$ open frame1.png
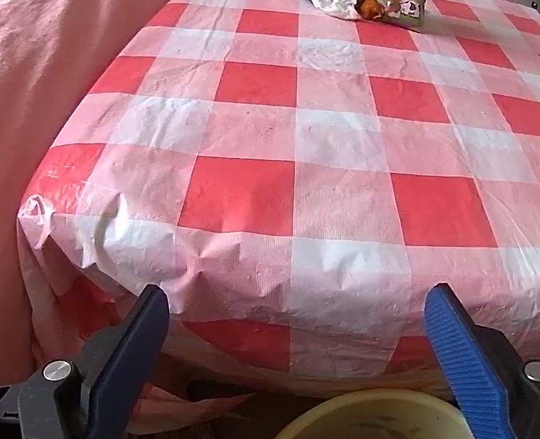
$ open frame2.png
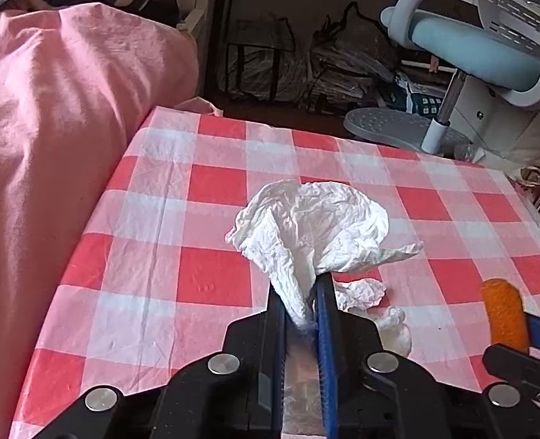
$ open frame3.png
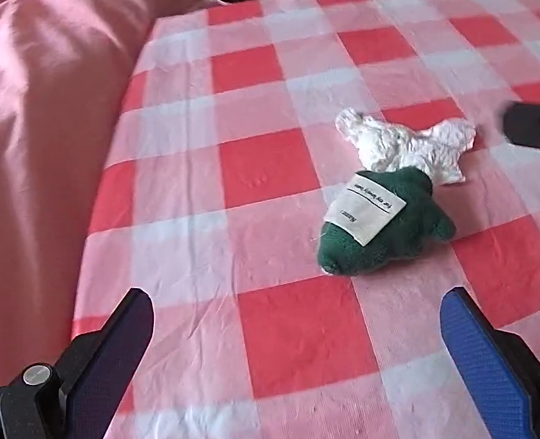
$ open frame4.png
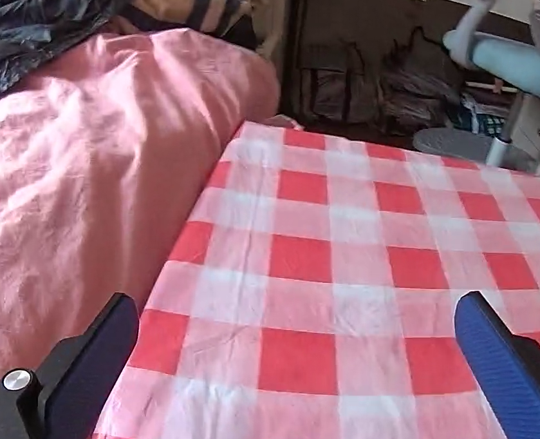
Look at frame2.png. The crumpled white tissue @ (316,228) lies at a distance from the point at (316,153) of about 34 centimetres.
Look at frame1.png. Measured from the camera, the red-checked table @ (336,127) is 25 centimetres away.
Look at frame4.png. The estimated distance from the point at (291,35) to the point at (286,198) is 102 centimetres.
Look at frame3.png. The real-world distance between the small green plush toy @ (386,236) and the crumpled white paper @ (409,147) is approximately 7 centimetres.
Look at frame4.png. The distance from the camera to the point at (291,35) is 125 centimetres.
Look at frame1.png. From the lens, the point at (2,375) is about 19 centimetres away.
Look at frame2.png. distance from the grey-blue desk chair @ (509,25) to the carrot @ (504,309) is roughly 71 centimetres
